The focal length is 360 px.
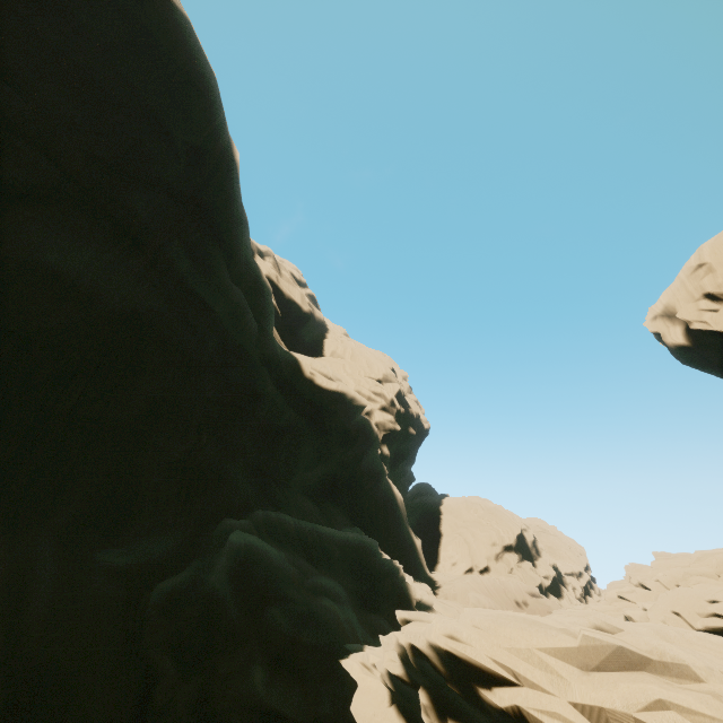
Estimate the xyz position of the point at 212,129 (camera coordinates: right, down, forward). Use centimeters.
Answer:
(-815, -1274, 1984)

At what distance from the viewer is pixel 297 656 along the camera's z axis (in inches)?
459

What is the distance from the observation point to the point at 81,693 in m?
10.6

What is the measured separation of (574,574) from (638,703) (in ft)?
215

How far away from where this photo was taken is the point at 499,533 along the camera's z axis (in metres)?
44.5

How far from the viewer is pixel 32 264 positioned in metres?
13.1

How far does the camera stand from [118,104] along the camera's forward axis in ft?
51.0

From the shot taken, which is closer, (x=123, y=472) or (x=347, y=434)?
(x=123, y=472)

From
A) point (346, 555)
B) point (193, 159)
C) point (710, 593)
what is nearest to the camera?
point (710, 593)

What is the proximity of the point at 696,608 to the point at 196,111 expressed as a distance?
2952cm

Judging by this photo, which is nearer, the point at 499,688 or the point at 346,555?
the point at 499,688

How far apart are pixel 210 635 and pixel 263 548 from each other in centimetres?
330

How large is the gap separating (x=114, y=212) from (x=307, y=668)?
59.9ft

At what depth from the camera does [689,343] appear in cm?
2162

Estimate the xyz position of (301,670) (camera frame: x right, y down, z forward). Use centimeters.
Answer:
(-192, 980, 1147)

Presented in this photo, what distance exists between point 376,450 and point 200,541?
20.4 meters

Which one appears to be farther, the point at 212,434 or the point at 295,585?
the point at 212,434

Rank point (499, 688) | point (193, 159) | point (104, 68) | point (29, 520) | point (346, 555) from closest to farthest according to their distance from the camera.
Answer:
1. point (499, 688)
2. point (29, 520)
3. point (104, 68)
4. point (193, 159)
5. point (346, 555)

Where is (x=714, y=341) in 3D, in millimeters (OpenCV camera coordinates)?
(19623, -1099, 20094)

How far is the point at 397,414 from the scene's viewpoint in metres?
48.1

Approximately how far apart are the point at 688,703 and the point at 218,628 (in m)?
13.7

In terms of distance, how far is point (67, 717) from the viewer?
9.88m

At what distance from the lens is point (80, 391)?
1374 cm
